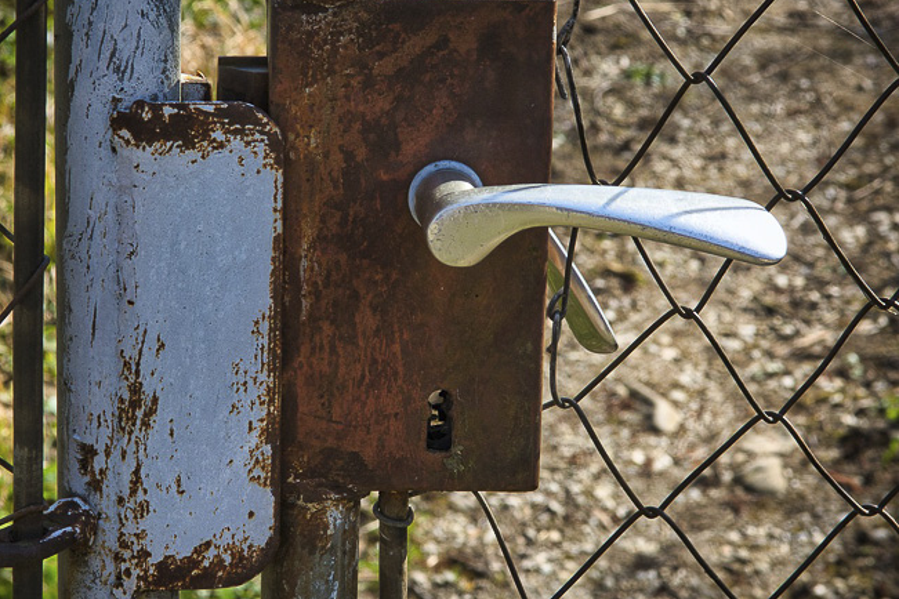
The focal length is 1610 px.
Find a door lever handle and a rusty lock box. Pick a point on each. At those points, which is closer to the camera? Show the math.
Door lever handle: at (583, 206), depth ≈ 50.6 cm
Rusty lock box: at (373, 264), depth ≈ 57.3 cm
Compare the depths: 50.6 < 57.3
Closer: door lever handle
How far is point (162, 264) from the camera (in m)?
0.547
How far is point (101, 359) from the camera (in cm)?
55.8
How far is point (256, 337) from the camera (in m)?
0.562
